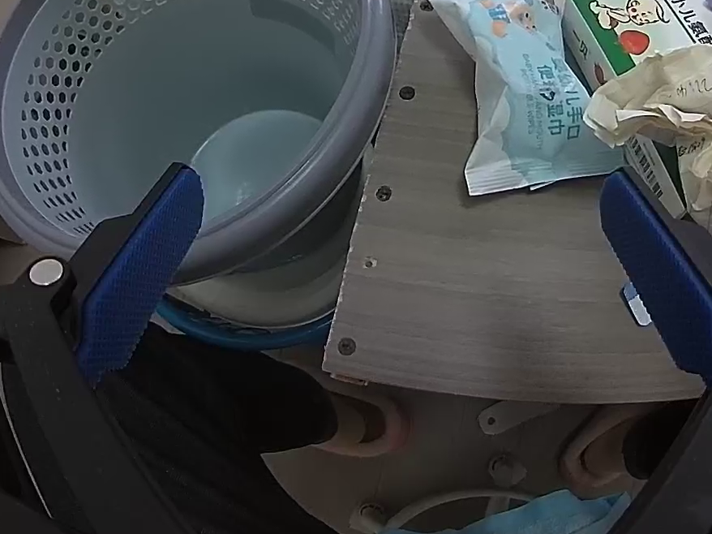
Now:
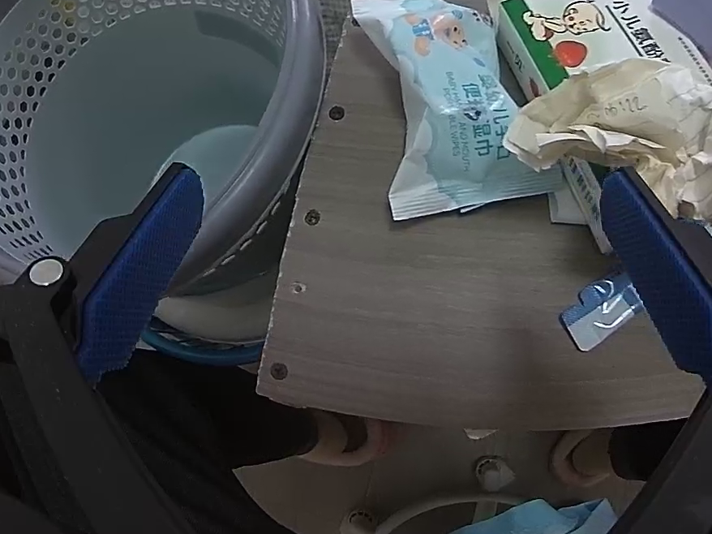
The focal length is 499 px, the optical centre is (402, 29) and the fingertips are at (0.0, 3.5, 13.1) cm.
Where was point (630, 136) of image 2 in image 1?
[700, 115]
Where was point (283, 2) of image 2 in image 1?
out of view
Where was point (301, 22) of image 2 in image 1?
[375, 2]
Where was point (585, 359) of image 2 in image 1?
[642, 333]
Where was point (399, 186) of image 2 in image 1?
[475, 162]
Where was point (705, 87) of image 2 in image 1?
out of view
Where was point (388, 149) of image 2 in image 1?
[458, 129]
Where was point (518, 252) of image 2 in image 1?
[580, 229]
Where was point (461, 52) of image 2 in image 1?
[533, 36]
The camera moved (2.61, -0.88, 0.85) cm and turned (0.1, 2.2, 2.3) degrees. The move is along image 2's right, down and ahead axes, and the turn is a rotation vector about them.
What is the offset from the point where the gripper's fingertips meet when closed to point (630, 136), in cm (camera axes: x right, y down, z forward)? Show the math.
Same point in image 1: (700, 115)
Lens distortion: too large to triangulate
Depth by eye ≈ 14.9 cm
Right of the camera ≈ 7.5 cm
Down from the camera ≈ 3.5 cm
From the fingertips = (right, down, depth) − fingertips = (7.5, 3.5, 14.9) − (0.0, 3.5, 13.1) = (7.5, 0.0, 1.8) cm
If I closed now, would that point be between the fingertips? no
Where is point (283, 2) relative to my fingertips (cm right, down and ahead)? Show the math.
Same point in image 1: out of view, so can't triangulate
Depth by eye ≈ 25.6 cm
Right of the camera ≈ -6.3 cm
Down from the camera ≈ -1.4 cm
From the fingertips = (right, down, depth) − fingertips = (-6.3, -1.4, 25.6) − (0.0, 3.5, 13.1) = (-6.3, -4.9, 12.5) cm
If I closed now, would that point be between the fingertips? no
